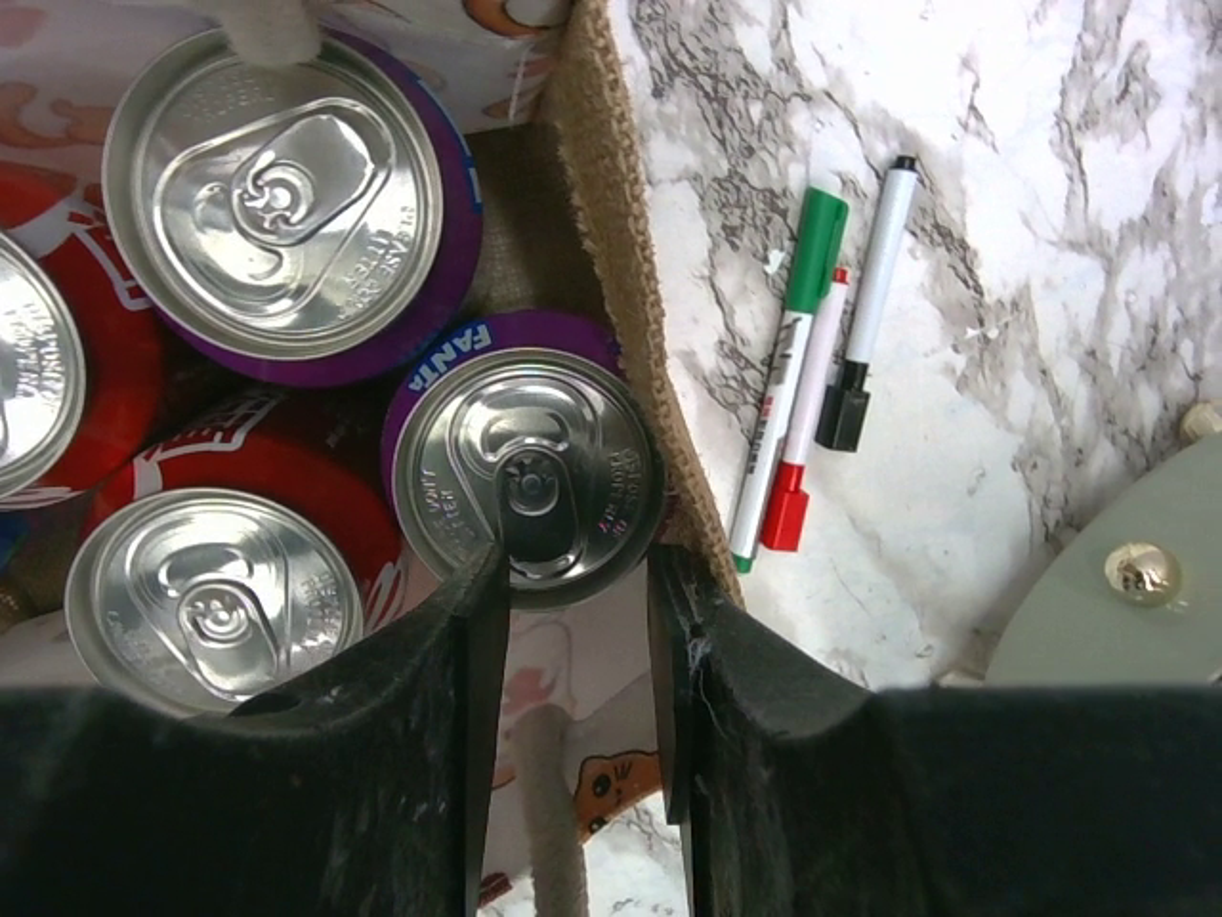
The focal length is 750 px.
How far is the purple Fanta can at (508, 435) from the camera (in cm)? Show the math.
Actual span ≈ 6.0 cm
Edge pixels: (466, 324), (573, 602)
Apparent span = √((573 - 466)² + (602 - 324)²) = 298 px
Distance from the camera = focal length × actual span / apparent span = 750 × 6.0 / 298 = 15.1 cm
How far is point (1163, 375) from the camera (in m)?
0.308
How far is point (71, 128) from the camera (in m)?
0.149
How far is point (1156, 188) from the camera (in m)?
0.283
